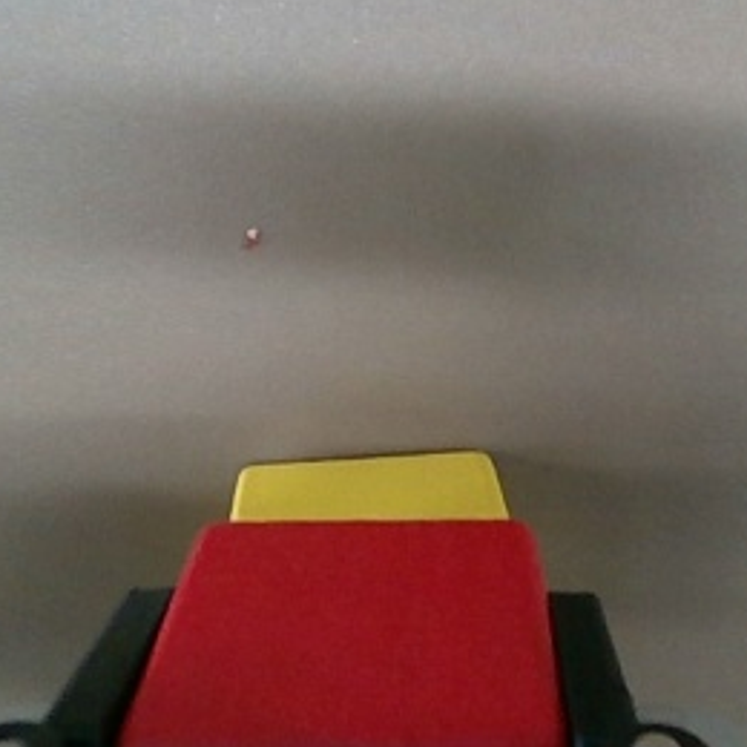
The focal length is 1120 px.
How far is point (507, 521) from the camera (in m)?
0.17
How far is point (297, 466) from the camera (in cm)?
21.8
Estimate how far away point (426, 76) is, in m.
0.20
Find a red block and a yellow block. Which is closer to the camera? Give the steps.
Red block: pixel (337, 665), depth ~ 13.7 cm
Yellow block: pixel (366, 486), depth ~ 21.1 cm
Depths: 13.7 < 21.1
Answer: red block
